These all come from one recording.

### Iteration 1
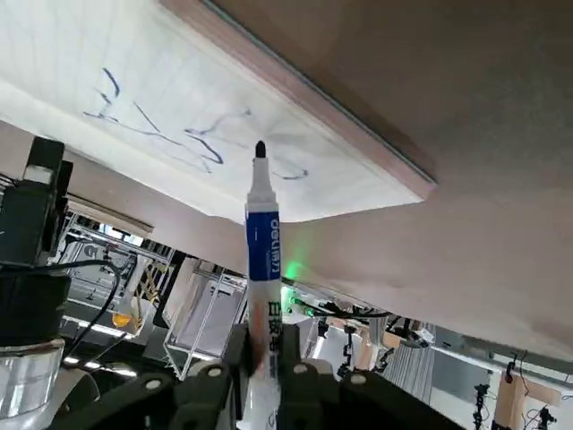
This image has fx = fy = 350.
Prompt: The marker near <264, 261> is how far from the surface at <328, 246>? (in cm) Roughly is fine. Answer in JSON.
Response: {"estimate_cm": 25}


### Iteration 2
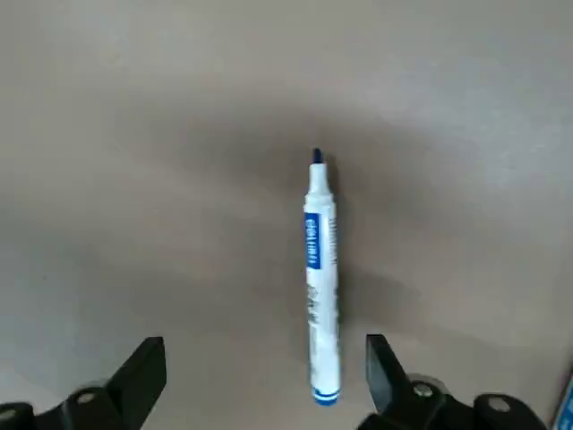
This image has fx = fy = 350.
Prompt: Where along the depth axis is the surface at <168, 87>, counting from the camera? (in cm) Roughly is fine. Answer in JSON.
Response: {"estimate_cm": 18}

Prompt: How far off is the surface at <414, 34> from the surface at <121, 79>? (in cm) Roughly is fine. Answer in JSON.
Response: {"estimate_cm": 15}

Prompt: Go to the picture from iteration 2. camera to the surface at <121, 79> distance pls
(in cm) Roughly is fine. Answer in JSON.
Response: {"estimate_cm": 19}

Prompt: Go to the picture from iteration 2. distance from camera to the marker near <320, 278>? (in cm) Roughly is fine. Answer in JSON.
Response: {"estimate_cm": 17}

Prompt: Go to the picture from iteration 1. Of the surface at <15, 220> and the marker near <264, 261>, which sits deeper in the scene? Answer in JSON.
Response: {"estimate": "surface at <15, 220>"}

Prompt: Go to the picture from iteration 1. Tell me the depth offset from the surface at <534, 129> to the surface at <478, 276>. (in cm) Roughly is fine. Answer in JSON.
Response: {"estimate_cm": 17}

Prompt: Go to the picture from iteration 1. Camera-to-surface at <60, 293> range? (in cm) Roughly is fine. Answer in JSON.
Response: {"estimate_cm": 31}

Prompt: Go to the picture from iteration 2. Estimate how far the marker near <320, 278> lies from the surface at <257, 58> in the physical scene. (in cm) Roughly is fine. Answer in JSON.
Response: {"estimate_cm": 11}

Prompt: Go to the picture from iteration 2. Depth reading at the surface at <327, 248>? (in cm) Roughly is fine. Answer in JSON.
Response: {"estimate_cm": 17}

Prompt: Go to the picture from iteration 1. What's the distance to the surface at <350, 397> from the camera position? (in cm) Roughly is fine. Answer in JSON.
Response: {"estimate_cm": 10}

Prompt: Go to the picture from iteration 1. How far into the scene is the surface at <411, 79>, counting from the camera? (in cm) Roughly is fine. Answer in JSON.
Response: {"estimate_cm": 10}

